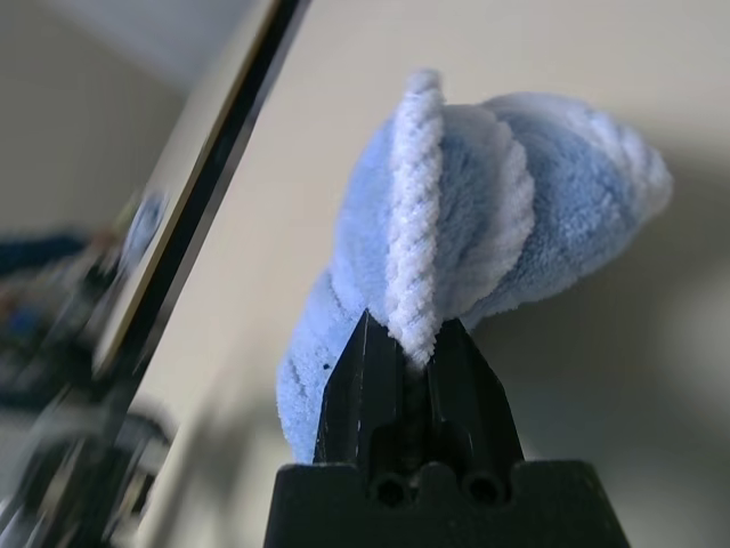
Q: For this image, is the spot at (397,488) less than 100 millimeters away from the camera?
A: Yes
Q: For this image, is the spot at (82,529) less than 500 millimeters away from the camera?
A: Yes
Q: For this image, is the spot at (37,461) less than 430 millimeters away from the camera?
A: Yes
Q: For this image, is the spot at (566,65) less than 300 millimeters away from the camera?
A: Yes
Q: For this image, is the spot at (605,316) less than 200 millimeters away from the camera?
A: Yes
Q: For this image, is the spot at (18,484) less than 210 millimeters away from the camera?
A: No
